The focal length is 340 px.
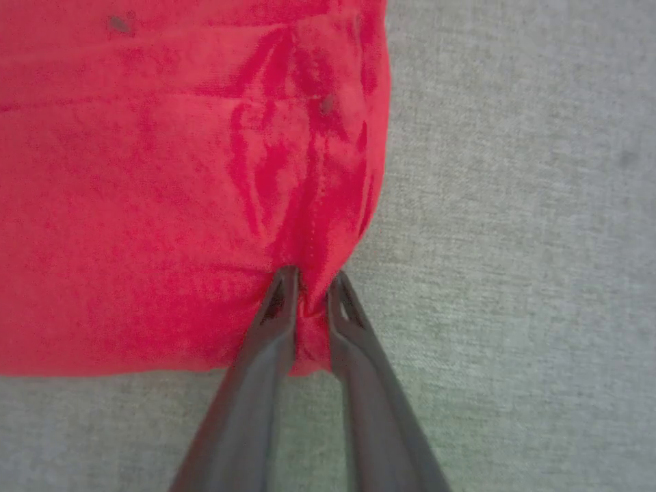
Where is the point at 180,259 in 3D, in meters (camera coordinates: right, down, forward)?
(-0.040, 0.004, 0.089)

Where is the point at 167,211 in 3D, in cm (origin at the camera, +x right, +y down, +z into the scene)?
(-4.4, -0.9, 8.8)

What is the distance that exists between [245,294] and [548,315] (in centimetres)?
8.9

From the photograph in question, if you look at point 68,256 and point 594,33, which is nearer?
point 68,256

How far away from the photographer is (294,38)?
0.093m

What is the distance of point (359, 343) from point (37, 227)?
3.55 inches

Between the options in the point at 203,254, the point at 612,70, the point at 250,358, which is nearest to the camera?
the point at 250,358

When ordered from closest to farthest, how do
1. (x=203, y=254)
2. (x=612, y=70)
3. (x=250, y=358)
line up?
(x=250, y=358) < (x=203, y=254) < (x=612, y=70)

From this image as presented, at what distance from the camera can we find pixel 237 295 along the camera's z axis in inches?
3.60

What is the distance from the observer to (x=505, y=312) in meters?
0.102

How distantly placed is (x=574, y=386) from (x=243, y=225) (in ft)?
0.354

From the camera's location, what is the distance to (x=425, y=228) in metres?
0.101

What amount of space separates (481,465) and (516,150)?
0.306ft

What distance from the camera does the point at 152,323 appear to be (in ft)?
0.289

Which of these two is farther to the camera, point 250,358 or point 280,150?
point 280,150

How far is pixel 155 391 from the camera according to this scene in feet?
0.291

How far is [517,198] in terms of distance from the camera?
0.346ft

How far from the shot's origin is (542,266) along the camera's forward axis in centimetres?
10.5

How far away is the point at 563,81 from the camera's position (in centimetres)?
11.2

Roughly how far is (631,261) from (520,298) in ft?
0.131

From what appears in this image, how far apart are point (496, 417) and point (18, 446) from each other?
13.5 cm

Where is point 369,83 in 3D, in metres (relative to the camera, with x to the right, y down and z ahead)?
(0.012, -0.046, 0.096)

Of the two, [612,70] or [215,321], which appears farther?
[612,70]
